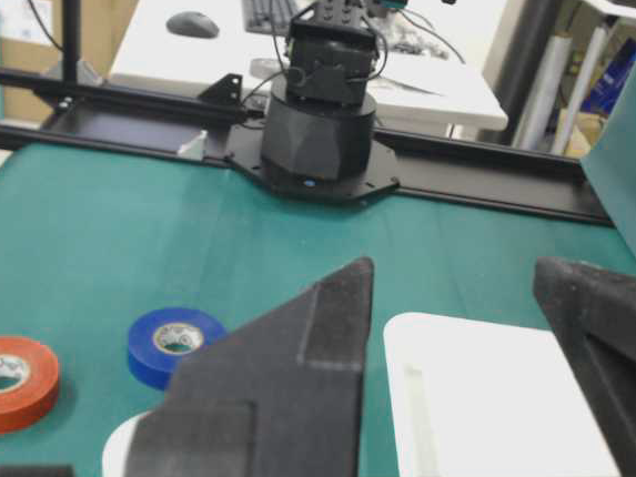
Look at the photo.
The camera is separated from point x=360, y=12 by 31.0 inches.
The range from the camera to point x=343, y=92 is 31.2 inches.
The depth at point x=521, y=171 is 39.4 inches.
From the lens, point x=450, y=220 is about 32.8 inches away.
In terms of distance to the camera, between point x=32, y=51 and point x=502, y=272 the larger belongs to point x=32, y=51.
